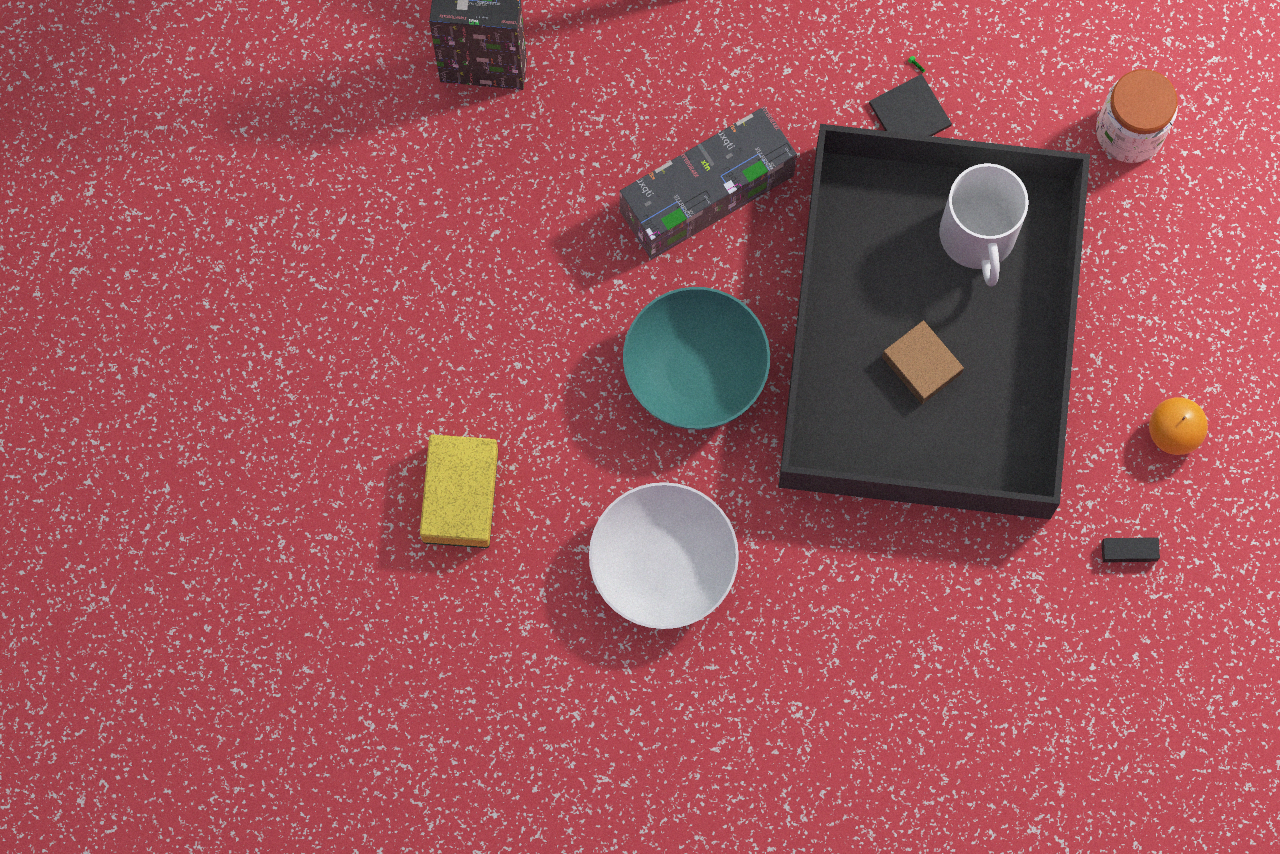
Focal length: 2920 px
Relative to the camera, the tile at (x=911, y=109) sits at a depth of eleven feet.
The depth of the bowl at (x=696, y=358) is eleven feet.
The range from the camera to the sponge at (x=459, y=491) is ten feet.
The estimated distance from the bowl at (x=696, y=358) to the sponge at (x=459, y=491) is one foot.
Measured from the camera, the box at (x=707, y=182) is eleven feet away.
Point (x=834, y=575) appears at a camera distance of ten feet.
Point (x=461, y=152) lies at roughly eleven feet from the camera.
